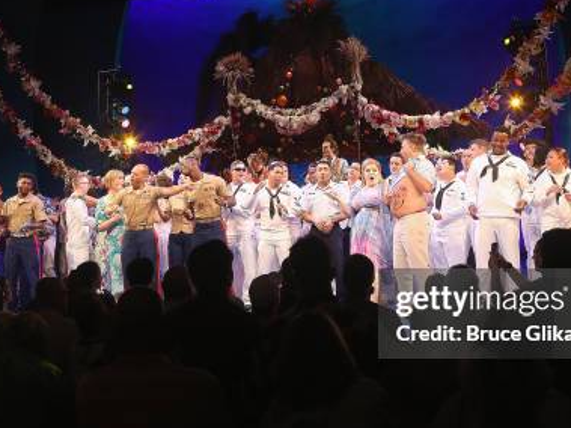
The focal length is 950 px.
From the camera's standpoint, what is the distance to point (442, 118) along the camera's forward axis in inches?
546

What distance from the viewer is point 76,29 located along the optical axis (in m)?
16.6

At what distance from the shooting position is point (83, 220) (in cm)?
1334

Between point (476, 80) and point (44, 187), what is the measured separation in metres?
7.54

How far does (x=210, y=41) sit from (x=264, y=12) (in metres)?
1.23

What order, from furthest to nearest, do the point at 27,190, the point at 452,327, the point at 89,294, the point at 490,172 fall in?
the point at 27,190 → the point at 490,172 → the point at 89,294 → the point at 452,327

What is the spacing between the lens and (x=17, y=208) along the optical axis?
12709 millimetres

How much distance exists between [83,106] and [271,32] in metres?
3.55

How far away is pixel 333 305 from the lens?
4494mm

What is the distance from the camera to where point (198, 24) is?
17.6 m

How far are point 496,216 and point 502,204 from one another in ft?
0.48

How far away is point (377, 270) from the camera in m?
11.2

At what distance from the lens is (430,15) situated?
16.2 meters

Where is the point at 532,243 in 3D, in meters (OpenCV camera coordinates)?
(3.14, 0.37, 12.06)

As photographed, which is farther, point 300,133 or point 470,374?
point 300,133

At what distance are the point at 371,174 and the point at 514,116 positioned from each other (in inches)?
146

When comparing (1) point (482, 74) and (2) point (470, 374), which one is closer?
(2) point (470, 374)

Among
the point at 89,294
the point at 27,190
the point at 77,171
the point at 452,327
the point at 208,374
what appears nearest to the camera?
the point at 208,374

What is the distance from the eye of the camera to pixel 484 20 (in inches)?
621

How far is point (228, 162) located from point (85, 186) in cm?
361

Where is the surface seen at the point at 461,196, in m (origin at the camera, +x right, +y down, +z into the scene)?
(2.06, -0.20, 11.08)

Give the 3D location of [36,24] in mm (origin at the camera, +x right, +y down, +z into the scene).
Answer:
(-4097, -3117, 15723)

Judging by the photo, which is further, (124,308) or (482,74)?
(482,74)
